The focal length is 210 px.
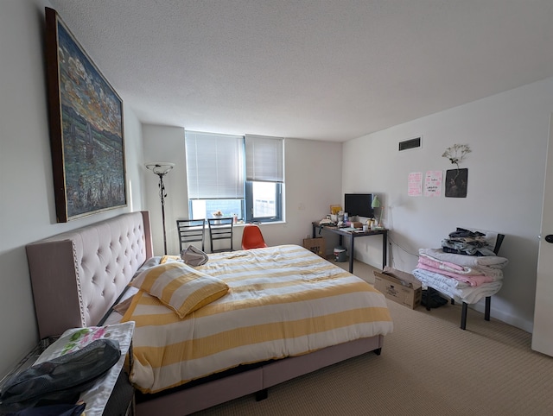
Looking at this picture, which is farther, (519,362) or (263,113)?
(263,113)

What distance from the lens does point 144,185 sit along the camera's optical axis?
128 inches

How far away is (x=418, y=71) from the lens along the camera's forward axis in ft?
6.03

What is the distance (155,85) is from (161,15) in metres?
0.93

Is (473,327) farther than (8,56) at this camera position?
Yes

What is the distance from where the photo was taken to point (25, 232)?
96 cm

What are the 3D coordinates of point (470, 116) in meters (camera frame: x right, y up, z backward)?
(2.28, 1.08, -2.50)

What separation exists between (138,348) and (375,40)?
241 centimetres

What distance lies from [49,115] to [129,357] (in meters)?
1.32

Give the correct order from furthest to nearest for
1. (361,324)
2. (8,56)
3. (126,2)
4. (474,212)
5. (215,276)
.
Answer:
(474,212) > (215,276) > (361,324) > (126,2) > (8,56)

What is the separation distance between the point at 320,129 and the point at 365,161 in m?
1.17

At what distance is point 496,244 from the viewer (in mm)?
2244

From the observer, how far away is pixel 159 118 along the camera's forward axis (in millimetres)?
3012

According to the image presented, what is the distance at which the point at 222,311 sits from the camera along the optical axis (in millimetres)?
1426

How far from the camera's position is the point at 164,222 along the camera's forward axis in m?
3.18

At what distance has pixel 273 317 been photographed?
1.47 meters

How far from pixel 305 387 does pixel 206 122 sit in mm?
3282

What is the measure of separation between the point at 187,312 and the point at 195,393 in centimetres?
46

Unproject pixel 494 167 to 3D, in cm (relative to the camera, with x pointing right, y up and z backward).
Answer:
(239, 45, -233)

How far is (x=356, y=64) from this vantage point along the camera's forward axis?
5.68 feet

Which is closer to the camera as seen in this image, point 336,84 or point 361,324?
point 361,324

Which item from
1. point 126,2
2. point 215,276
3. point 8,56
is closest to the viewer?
point 8,56

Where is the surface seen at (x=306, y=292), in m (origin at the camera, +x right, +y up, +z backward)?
(0.23, -0.66, -1.67)
